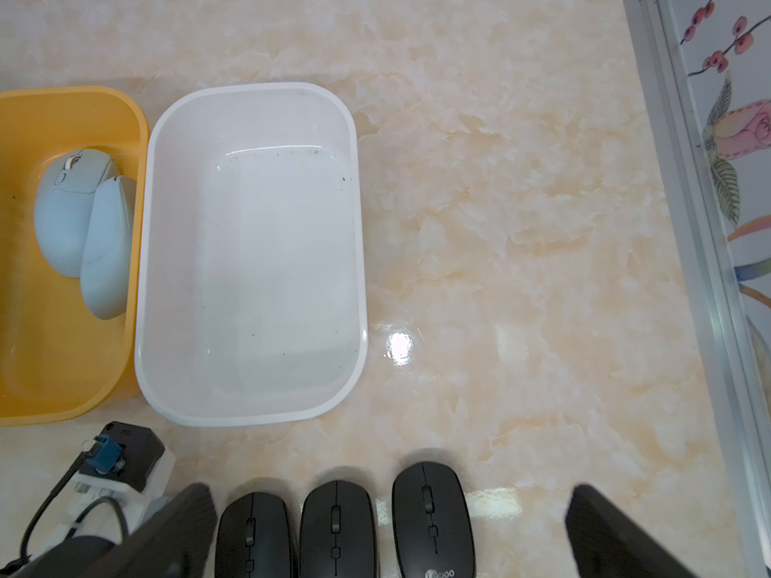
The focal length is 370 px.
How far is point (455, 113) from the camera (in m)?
0.368
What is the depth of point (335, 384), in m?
0.310
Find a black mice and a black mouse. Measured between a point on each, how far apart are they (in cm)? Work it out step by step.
Black mice: at (337, 528), depth ≈ 27.3 cm
Black mouse: at (429, 512), depth ≈ 27.5 cm
Offset across the image ≈ 6.9 cm
Depth offset = 27.5 - 27.3 = 0.2 cm
Total distance = √(offset across the image² + depth offset²) = √(6.9² + 0.2²) = 6.9 cm
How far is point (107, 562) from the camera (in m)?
0.068
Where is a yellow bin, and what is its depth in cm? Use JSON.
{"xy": [9, 355], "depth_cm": 31.9}
